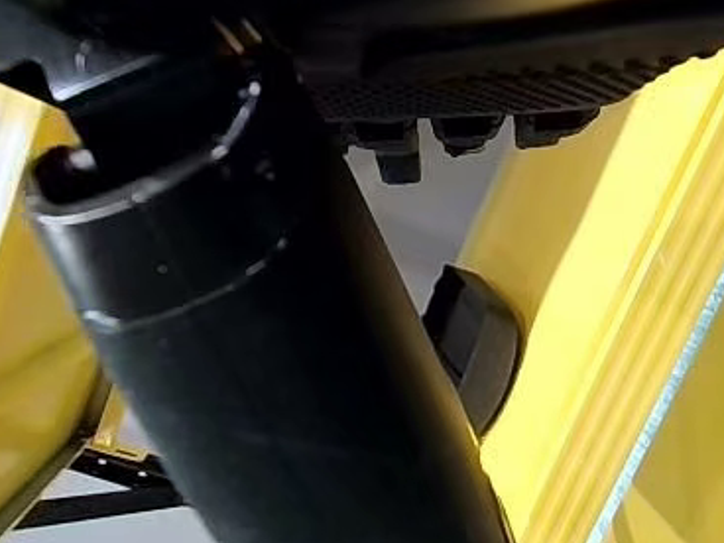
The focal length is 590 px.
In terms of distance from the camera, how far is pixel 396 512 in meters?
0.076

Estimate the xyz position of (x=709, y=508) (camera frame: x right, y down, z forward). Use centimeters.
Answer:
(40.9, 27.9, 67.8)

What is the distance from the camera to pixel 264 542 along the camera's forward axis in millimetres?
76

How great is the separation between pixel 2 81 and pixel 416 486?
0.065 metres

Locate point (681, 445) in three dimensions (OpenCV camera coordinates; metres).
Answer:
(0.420, 0.229, 0.758)

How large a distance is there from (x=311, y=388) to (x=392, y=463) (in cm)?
1.5

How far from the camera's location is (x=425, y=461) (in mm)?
75

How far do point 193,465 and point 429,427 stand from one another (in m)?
0.029

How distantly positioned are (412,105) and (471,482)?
0.052 metres

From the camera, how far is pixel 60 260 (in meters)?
0.063

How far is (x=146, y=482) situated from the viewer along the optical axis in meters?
0.782

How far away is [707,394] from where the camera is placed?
2.431 feet

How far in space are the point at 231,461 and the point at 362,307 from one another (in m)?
0.024

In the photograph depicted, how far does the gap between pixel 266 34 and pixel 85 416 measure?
781 mm

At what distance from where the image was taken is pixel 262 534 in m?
0.076

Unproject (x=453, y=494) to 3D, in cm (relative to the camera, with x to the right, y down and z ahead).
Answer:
(1.2, 3.0, 7.9)

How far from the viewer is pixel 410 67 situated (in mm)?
70

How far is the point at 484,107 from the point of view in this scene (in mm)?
80
